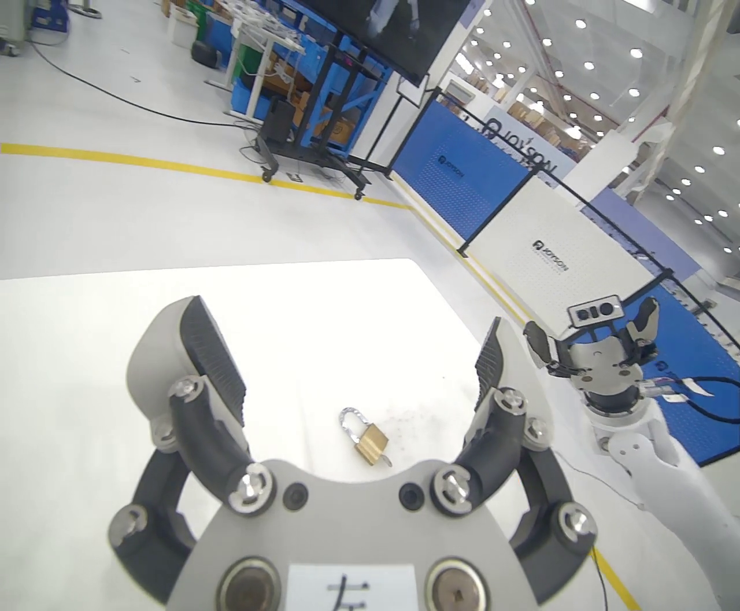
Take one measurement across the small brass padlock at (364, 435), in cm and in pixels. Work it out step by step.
Real size ~ 10.0 cm
Edge pixels: (342, 410), (391, 466)
Apparent size = sqrt((391 - 342)**2 + (466 - 410)**2) = 74 px
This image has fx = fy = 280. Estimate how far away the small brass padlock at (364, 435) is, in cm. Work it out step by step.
Depth = focal length * real size / apparent size = 280 * 10.0 / 74 = 37.8 cm
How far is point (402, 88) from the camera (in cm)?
242.0
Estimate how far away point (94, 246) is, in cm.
105.6
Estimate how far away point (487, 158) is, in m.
2.828
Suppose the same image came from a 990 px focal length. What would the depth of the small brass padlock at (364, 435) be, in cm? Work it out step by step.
Depth = focal length * real size / apparent size = 990 * 10.0 / 74 = 133.8 cm
